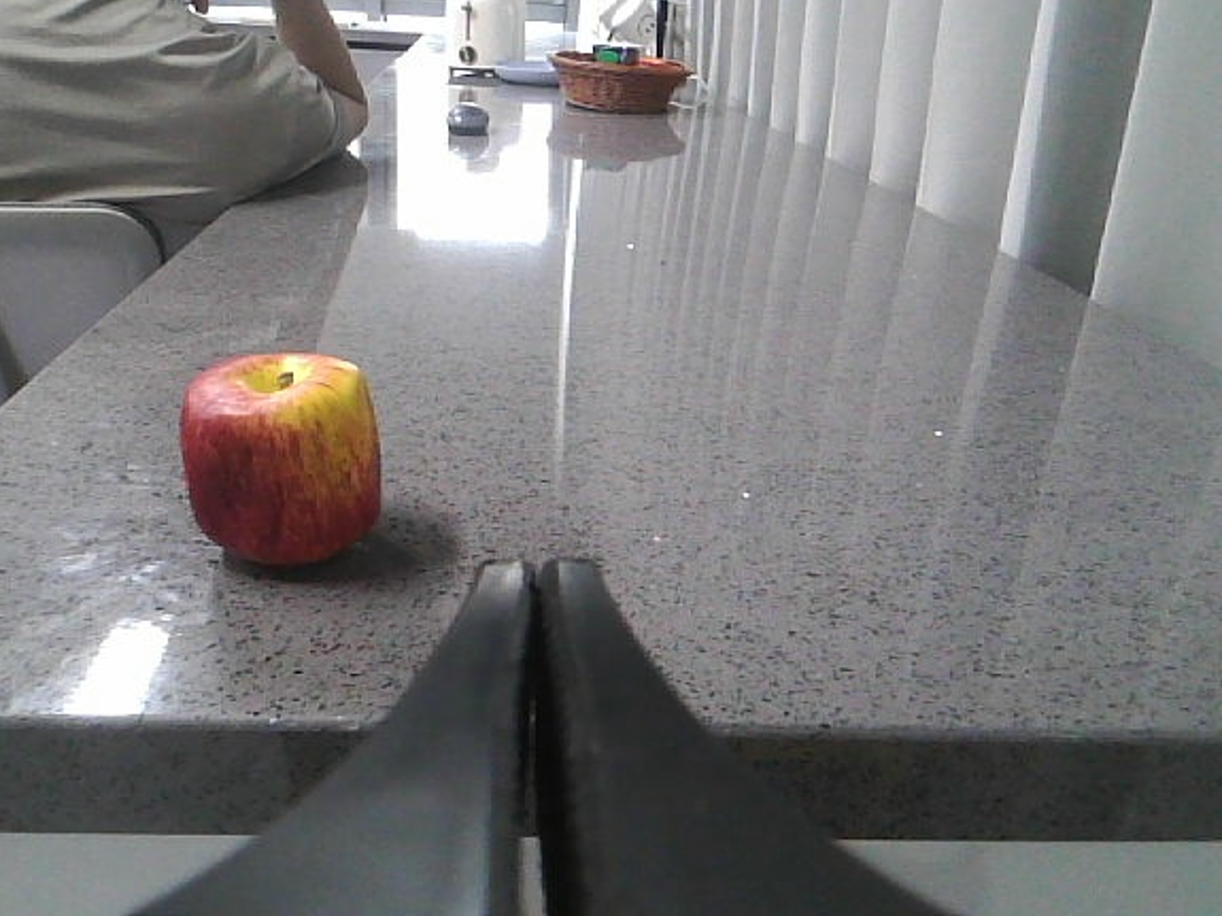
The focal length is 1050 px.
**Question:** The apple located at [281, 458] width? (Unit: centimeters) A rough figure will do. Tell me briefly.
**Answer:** Approximately 6 centimeters.

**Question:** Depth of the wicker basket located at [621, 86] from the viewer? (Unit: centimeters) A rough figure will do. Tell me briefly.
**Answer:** Its depth is about 173 centimeters.

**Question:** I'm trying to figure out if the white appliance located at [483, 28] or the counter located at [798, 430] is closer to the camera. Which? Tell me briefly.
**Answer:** Should be the counter.

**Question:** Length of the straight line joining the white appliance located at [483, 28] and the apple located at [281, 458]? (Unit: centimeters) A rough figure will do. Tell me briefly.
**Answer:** That's roughly 199 centimeters.

